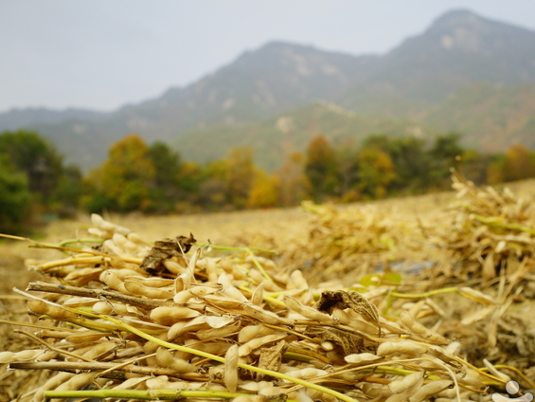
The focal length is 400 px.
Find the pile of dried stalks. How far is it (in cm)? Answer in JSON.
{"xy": [351, 242], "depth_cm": 133.1}
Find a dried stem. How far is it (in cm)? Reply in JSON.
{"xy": [105, 367], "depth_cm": 45.3}
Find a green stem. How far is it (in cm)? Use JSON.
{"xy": [222, 360], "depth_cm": 45.7}
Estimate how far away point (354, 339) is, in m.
0.487
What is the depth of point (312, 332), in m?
0.490
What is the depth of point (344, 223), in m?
1.396
